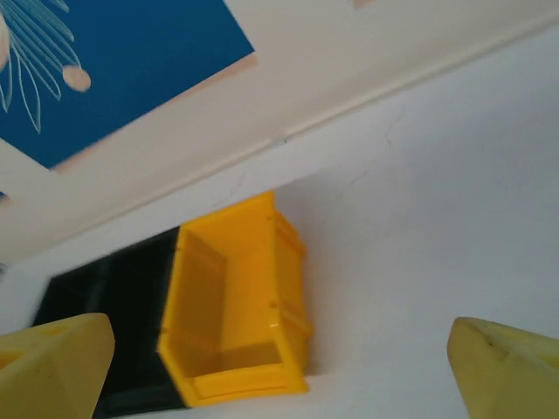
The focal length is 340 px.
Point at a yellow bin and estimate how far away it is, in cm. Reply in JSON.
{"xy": [236, 331], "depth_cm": 36.5}
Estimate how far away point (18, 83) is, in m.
0.460
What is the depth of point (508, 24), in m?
0.407
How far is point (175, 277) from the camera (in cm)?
34.5
